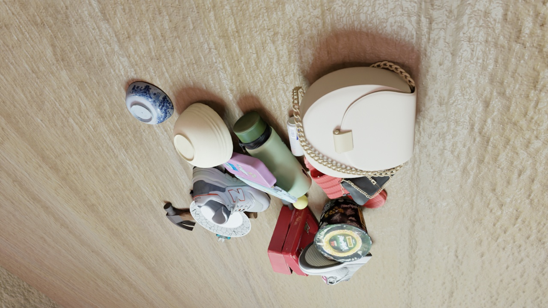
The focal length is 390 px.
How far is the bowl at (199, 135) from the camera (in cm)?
86.6
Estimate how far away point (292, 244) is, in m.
1.022
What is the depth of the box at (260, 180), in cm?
91.9
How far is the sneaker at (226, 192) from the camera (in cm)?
101.8
